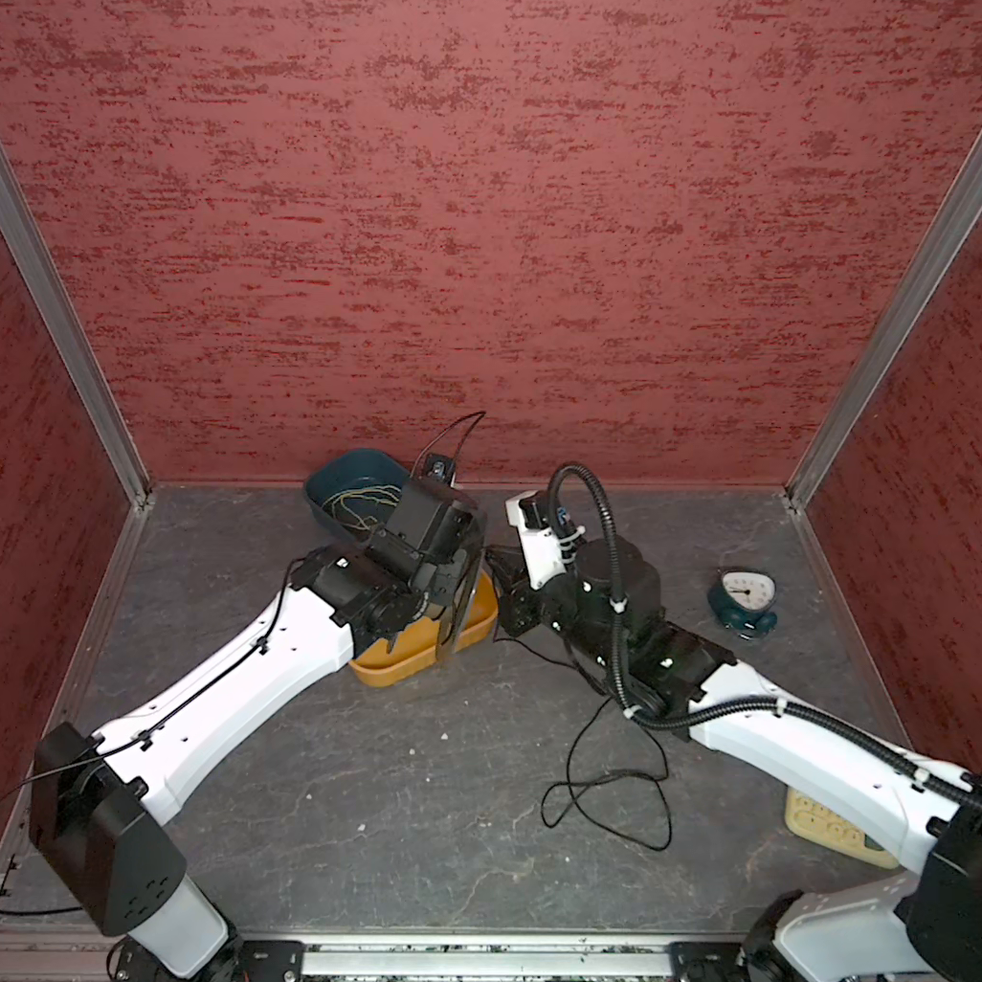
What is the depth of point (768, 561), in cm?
114.1
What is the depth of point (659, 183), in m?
0.855
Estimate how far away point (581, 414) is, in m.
1.144
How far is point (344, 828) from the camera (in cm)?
86.8
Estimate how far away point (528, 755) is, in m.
0.928
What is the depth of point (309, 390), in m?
1.111
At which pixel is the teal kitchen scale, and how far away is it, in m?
(743, 599), 1.038 m
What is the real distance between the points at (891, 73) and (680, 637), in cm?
69.2
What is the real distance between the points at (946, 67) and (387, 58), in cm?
61.9
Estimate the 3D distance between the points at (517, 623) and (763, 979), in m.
0.414
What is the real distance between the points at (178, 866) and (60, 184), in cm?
84.3
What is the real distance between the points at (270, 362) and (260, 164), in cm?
29.3
